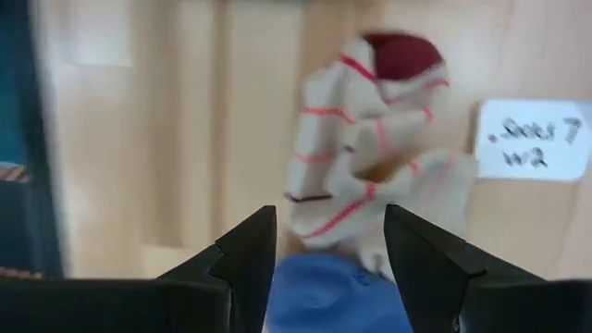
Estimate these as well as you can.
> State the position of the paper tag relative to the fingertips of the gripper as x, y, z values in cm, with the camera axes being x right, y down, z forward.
(9.4, -3.2, 2.4)
